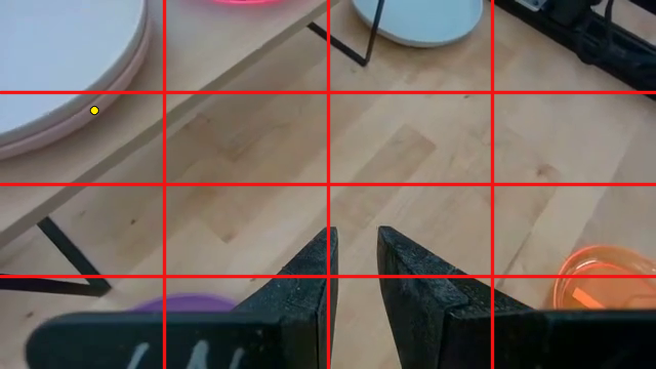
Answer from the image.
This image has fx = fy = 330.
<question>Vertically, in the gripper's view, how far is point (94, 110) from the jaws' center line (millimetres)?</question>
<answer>33 up</answer>
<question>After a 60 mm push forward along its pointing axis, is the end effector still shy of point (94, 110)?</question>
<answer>Yep.</answer>
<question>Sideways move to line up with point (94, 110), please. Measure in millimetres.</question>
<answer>147 left</answer>
